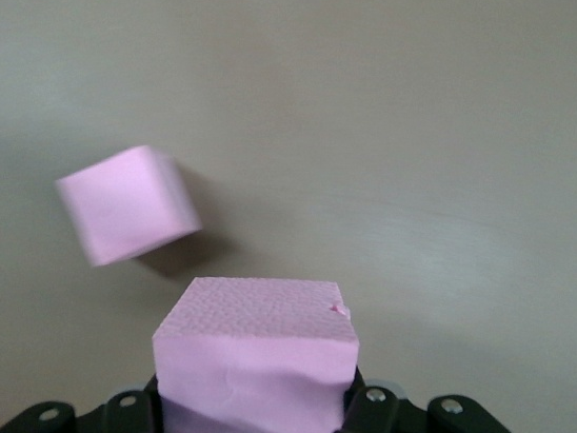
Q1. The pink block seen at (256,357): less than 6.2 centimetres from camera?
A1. no

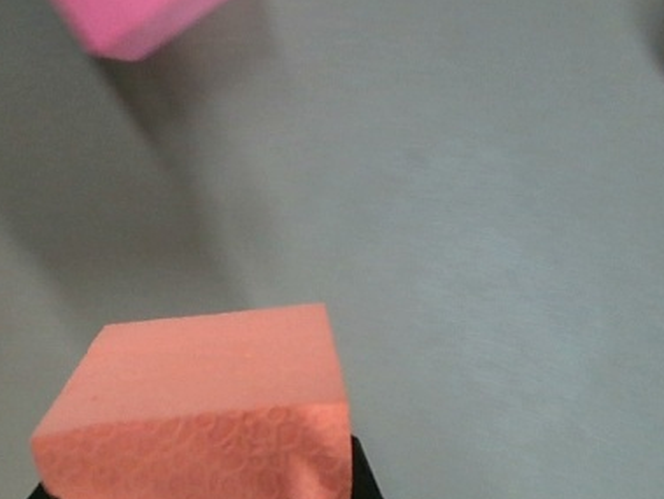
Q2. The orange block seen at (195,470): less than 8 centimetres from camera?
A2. no

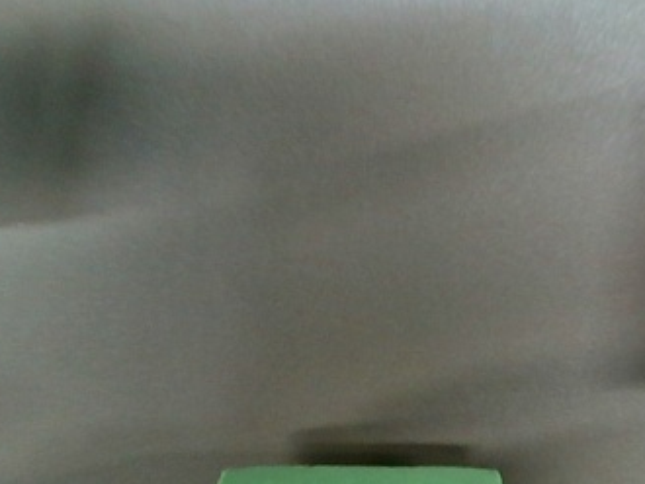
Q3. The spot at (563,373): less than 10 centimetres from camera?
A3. no

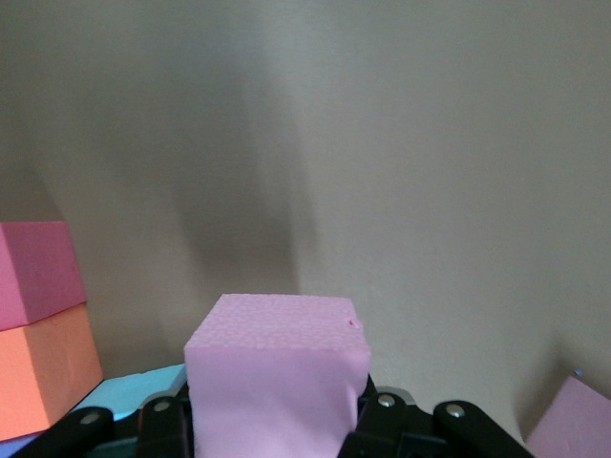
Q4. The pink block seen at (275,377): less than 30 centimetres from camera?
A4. yes

